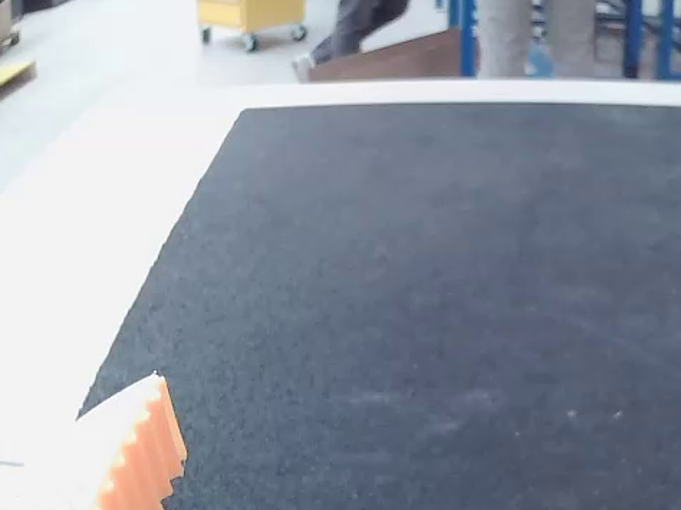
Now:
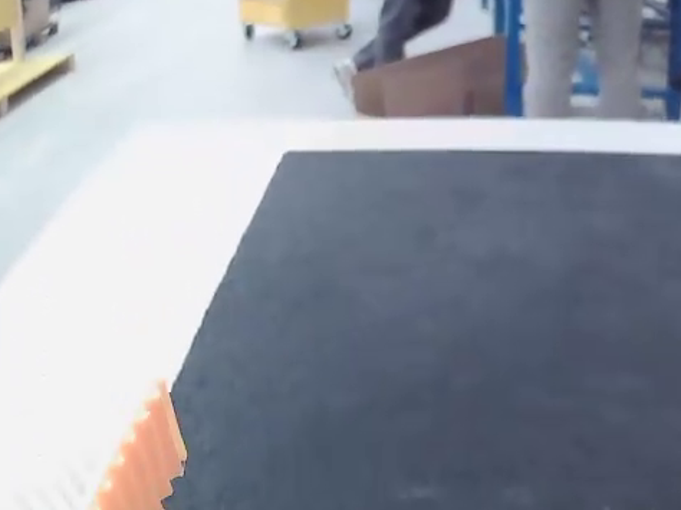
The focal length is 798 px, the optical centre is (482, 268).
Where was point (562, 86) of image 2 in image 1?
[516, 69]
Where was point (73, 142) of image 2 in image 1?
[35, 145]
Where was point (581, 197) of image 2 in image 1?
[538, 140]
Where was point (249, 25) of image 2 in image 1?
[206, 28]
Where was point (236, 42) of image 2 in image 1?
[193, 46]
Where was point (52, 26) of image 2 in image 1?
[13, 37]
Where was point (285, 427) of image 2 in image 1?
[239, 342]
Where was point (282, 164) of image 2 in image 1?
[239, 120]
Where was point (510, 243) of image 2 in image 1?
[468, 179]
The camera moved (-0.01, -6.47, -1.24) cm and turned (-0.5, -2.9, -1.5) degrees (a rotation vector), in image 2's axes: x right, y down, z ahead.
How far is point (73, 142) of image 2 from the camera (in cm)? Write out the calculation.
Match in image 1: (35, 145)
Lens distortion: too large to triangulate
Depth ≈ 322.6 cm
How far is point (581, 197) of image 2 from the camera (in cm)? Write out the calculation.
Match in image 1: (538, 140)
Lens distortion: small
Without the rotation = (538, 140) rotated by (0.5, 2.9, 1.5) degrees = (582, 134)
Shift in y = 134 - 197 = -63 px
Pixels from centre = 134 - 268 = -134 px
Depth = (focal length * move down - pixels from centre * move ahead) / shift = (798 * (-6.47) - (-134) * (-1.24)) / (-63) = (-5163.06 - 166.16) / (-63) = -5329.22 / (-63) = 84.6 cm
